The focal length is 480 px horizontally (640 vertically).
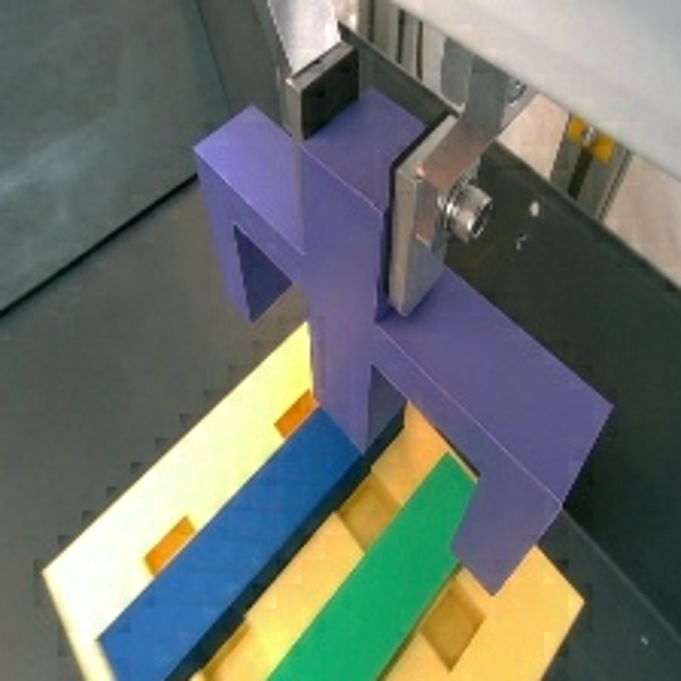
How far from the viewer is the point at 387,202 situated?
12.2 cm

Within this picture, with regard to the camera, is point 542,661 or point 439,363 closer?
point 439,363

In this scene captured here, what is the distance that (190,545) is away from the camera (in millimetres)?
265

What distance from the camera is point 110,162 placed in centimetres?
47.5

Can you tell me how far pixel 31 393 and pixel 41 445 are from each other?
4.2 centimetres

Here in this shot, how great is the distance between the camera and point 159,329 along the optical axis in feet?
1.409

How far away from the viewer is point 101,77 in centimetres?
47.1

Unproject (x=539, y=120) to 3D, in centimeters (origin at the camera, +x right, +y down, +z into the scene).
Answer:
(14.5, -12.1, 34.4)

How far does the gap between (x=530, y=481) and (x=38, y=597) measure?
350 mm

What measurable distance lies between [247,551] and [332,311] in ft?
0.486

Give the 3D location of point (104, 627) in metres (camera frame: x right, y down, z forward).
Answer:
(-0.136, 0.125, 0.272)

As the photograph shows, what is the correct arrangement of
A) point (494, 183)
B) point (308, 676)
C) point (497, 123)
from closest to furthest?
1. point (497, 123)
2. point (308, 676)
3. point (494, 183)

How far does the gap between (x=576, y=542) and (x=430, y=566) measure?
15.0 centimetres

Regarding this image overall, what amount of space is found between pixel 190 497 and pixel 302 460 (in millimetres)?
80

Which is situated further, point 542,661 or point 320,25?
point 542,661

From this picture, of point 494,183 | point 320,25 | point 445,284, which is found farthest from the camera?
point 494,183

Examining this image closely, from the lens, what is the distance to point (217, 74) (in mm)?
524

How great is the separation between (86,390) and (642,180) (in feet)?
1.480

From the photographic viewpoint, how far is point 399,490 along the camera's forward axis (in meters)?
0.308

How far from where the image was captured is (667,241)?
331mm

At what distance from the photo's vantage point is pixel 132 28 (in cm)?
48.3

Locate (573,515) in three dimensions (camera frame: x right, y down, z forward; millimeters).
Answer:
(173, 98, 351)

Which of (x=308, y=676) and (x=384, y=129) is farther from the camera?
(x=308, y=676)
